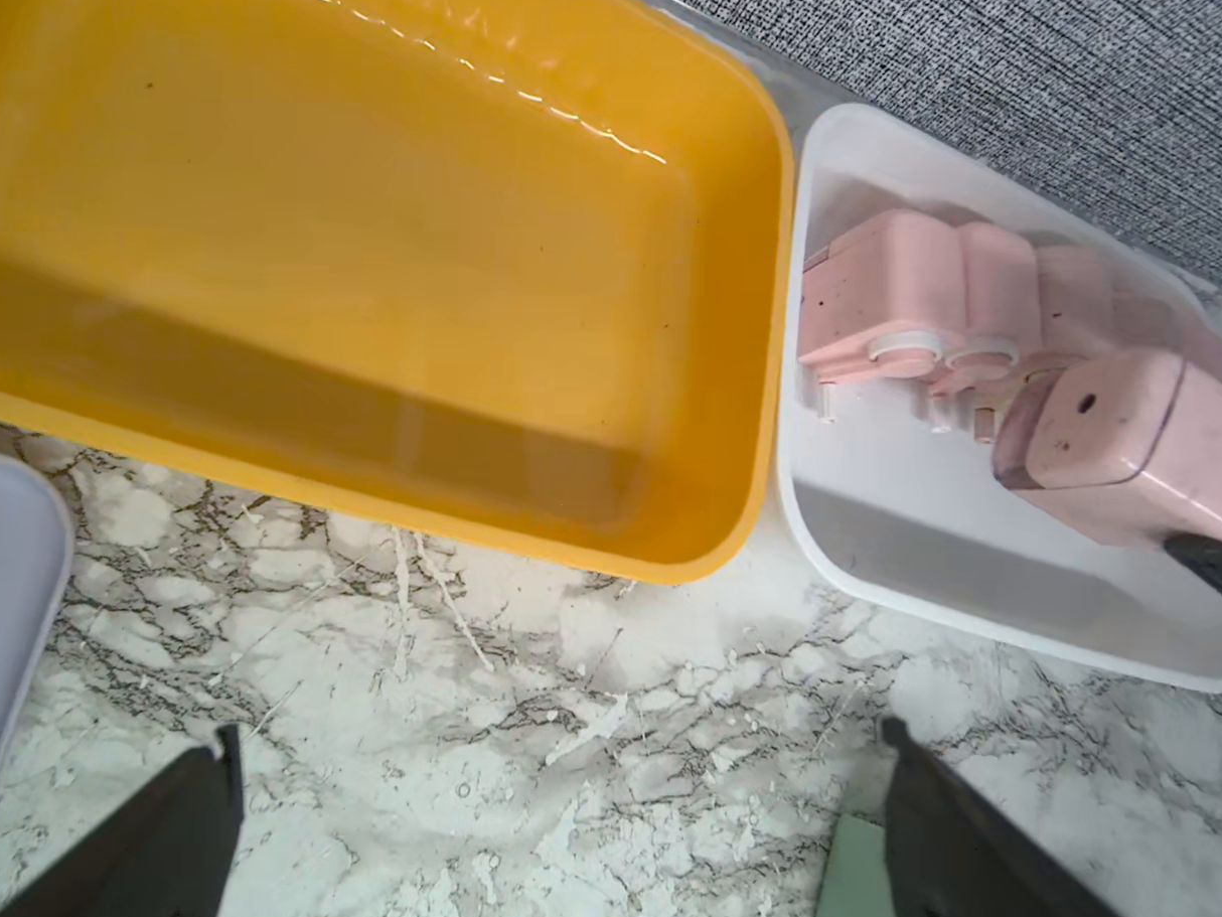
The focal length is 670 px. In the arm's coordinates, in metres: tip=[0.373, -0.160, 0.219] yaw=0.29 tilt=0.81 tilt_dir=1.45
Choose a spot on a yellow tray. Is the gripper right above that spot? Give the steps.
Yellow tray: at (223, 172)
Where the gripper would land: (350, 649)
Offset right in the image ≈ -0.068 m
Offset up in the image ≈ 0.189 m
Image right, in the arm's axes = (cos(yaw), sin(yaw)) = (cos(0.29), sin(0.29)) = (0.958, 0.286)
Image up, in the arm's axes = (-sin(yaw), cos(yaw)) = (-0.286, 0.958)
Move = offset right × image right + offset up × image up = -0.068 × (0.958, 0.286) + 0.189 × (-0.286, 0.958) = (-0.119, 0.162) m
New position = tip + move = (0.373, -0.160) + (-0.119, 0.162) = (0.254, 0.002) m
Distance to move = √((-0.119)² + 0.162²) = 0.201 m
Lined up (within 0.02 m)? 0.201 ≥ 0.02, so no
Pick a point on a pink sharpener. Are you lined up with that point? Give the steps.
Pink sharpener: at (1136, 449)
Where the gripper would land: (350, 649)
Offset right in the image ≈ 0.251 m
Offset up in the image ≈ 0.068 m
Image right, in the arm's axes = (cos(yaw), sin(yaw)) = (cos(0.29), sin(0.29)) = (0.958, 0.286)
Image up, in the arm's axes = (-sin(yaw), cos(yaw)) = (-0.286, 0.958)
Move = offset right × image right + offset up × image up = 0.251 × (0.958, 0.286) + 0.068 × (-0.286, 0.958) = (0.221, 0.137) m
New position = tip + move = (0.373, -0.160) + (0.221, 0.137) = (0.594, -0.023) m
Distance to move = √(0.221² + 0.137²) = 0.260 m
Lined up (within 0.02 m)? 0.260 ≥ 0.02, so no
